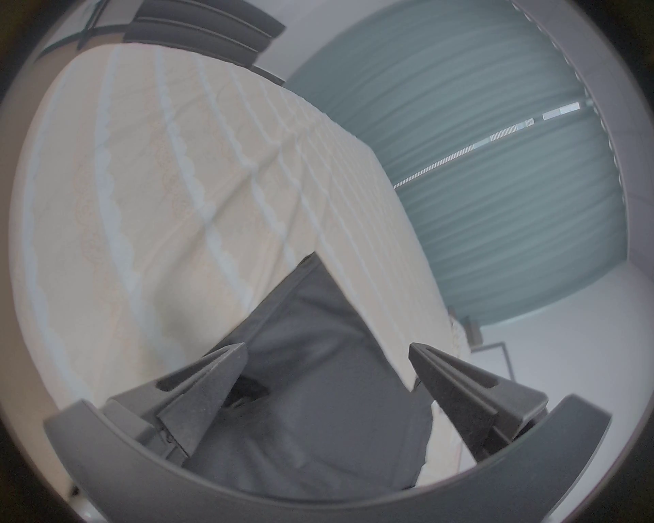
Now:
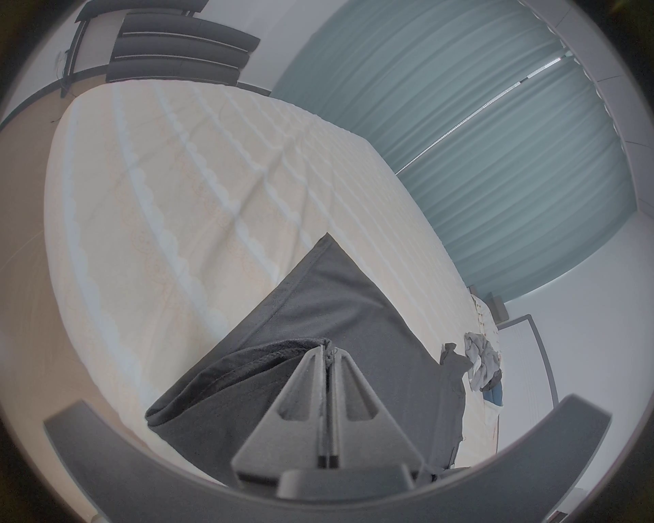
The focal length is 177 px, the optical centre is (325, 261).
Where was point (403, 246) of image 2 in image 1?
[392, 266]
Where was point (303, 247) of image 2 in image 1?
[285, 266]
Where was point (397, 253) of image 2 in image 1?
[386, 274]
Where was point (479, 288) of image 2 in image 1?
[458, 310]
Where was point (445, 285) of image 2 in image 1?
[427, 308]
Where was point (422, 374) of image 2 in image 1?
[394, 404]
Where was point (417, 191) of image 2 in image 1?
[413, 207]
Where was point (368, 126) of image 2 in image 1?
[374, 134]
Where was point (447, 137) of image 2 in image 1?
[451, 159]
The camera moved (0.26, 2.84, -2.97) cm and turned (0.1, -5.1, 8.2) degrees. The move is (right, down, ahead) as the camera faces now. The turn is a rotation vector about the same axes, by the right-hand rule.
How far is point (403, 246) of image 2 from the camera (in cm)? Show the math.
Match in image 1: (392, 266)
Lens distortion: small
With the camera's turn undone = (392, 266) rotated by (-0.1, 5.1, -8.2) degrees = (411, 255)
Shift in y = 255 − 246 = 9 px, too small to triangulate
Depth by eye ≈ 48.1 cm
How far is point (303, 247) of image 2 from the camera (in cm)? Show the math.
Match in image 1: (285, 266)
Lens distortion: small
With the camera's turn undone = (285, 266) rotated by (-0.1, 5.1, -8.2) degrees = (302, 271)
Shift in y = 271 − 247 = 24 px
Pixels from centre = 271 − 261 = 10 px
Depth = (focal length × move down − pixels from centre × move ahead) ÷ shift = (177 × 2.84 − 10 × (-2.97)) ÷ 24 = (502.68 − (-29.7)) ÷ 24 = 532.38 ÷ 24 = 22.2 cm
